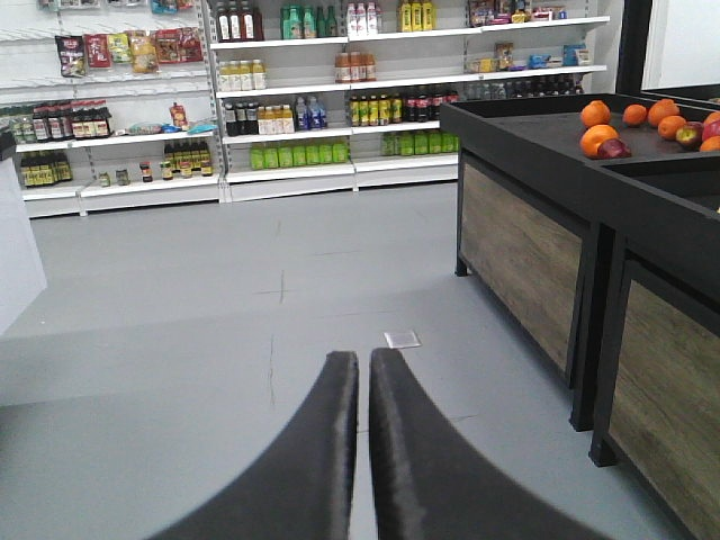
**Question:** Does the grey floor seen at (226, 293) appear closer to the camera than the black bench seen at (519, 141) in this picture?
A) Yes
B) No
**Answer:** B

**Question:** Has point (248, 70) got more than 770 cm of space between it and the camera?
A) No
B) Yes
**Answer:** A

